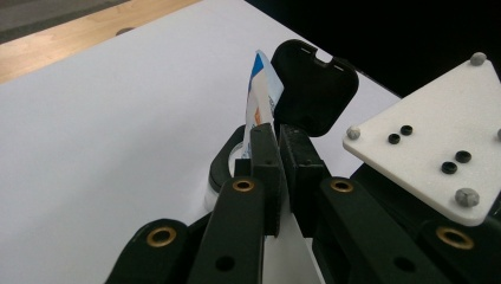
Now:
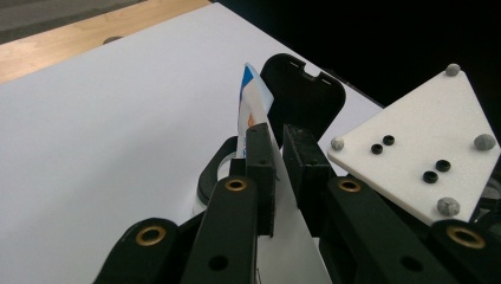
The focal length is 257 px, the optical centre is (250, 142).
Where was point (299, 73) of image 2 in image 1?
[310, 60]
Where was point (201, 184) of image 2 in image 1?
[212, 172]
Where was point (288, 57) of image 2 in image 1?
[299, 43]
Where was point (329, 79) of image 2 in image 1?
[341, 65]
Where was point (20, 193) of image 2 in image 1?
[41, 180]
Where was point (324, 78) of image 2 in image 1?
[336, 64]
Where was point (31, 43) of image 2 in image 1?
[47, 36]
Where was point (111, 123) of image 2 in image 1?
[125, 113]
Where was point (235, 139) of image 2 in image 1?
[244, 130]
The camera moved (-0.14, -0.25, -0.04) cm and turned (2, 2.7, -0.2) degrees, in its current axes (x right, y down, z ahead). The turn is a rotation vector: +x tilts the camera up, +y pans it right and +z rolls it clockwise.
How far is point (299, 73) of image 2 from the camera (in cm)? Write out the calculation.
Match in image 1: (310, 60)
Lens distortion: small
Corrected for the turn = (310, 60) rotated by (-2, -2.7, 0.2) degrees = (297, 71)
Parallax in x = 297 - 299 = -2 px, too small to triangulate
Depth by eye ~ 20.9 cm
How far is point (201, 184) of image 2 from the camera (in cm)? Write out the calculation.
Match in image 1: (212, 172)
Lens distortion: small
Corrected for the turn = (212, 172) rotated by (-2, -2.7, 0.2) degrees = (199, 181)
Parallax in y = 181 - 184 = -3 px, too small to triangulate
Depth by eye ~ 20.8 cm
